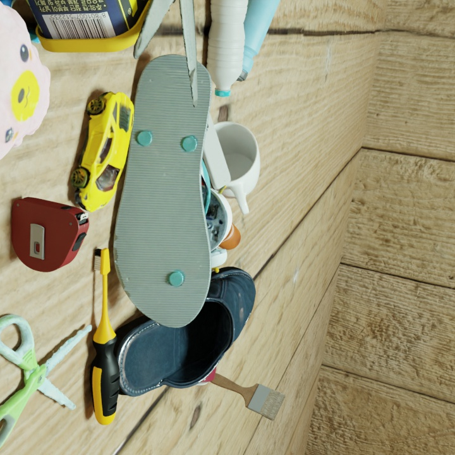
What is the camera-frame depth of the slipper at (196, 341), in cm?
69.6
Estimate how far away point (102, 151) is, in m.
0.488
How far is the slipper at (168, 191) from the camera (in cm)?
58.6
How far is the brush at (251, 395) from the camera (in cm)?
92.6
